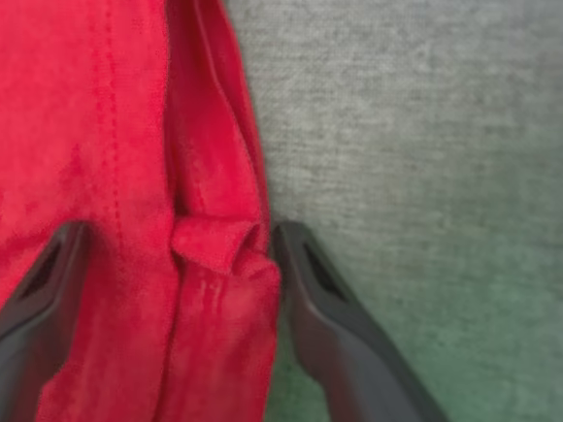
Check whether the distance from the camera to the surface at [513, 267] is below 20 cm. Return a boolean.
True
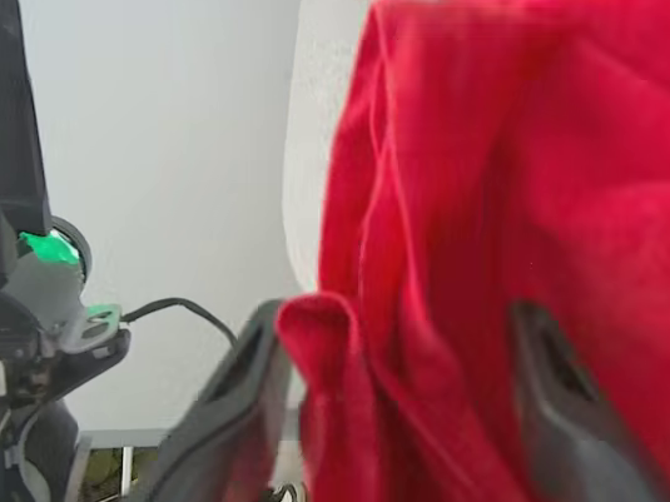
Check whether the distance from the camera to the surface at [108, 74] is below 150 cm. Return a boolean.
True
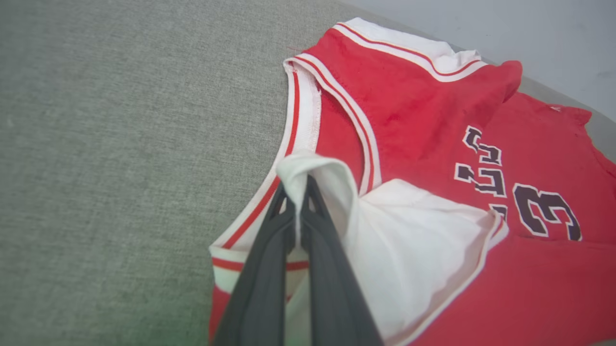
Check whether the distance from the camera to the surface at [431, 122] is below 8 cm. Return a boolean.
False
